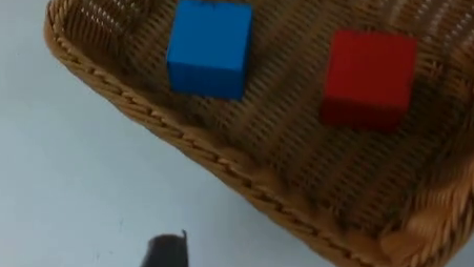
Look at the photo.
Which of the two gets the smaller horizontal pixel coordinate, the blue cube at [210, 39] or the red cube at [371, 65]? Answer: the blue cube
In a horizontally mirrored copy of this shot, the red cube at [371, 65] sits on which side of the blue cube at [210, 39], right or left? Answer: left
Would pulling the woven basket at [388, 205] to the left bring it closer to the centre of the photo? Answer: yes
